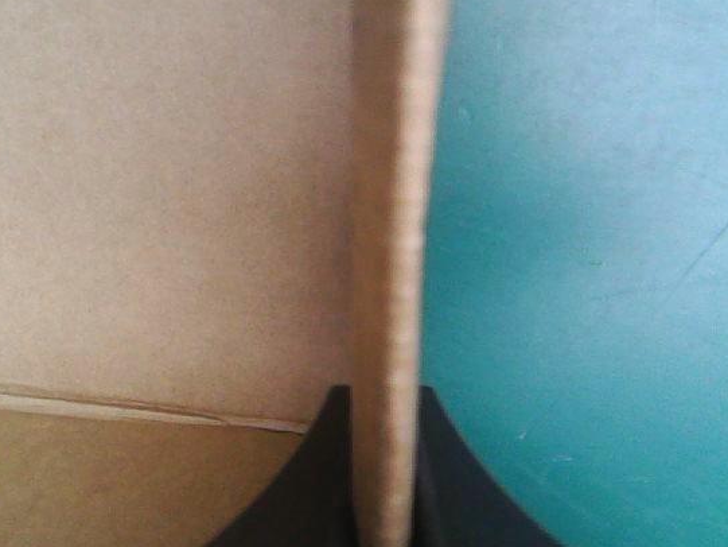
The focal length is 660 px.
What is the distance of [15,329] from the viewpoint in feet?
0.592

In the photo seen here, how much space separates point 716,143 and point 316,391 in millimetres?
114

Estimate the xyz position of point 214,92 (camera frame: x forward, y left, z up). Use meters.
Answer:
(0.156, 0.035, 0.042)

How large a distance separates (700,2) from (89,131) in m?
0.141

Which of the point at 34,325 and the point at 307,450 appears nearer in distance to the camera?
the point at 307,450

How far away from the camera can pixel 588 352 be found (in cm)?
17.0

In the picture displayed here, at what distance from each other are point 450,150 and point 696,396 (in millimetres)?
89

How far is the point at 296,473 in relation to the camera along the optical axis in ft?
0.291

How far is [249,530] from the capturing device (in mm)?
76

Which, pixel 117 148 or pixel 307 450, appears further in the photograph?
pixel 117 148

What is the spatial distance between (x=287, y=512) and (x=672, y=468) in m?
0.136

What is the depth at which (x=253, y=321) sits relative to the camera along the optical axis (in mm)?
173

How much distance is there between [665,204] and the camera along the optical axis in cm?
15.6

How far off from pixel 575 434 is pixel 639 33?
10.1 cm

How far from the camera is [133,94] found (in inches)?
6.20

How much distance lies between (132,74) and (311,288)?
0.066m

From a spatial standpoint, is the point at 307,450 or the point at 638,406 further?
the point at 638,406

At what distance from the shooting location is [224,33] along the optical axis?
5.95 inches

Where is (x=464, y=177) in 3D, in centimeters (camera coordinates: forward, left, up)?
(15.9, -2.4, 2.3)

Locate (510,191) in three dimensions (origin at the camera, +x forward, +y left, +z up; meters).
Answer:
(0.159, -0.035, 0.020)

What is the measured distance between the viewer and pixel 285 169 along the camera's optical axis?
160 millimetres
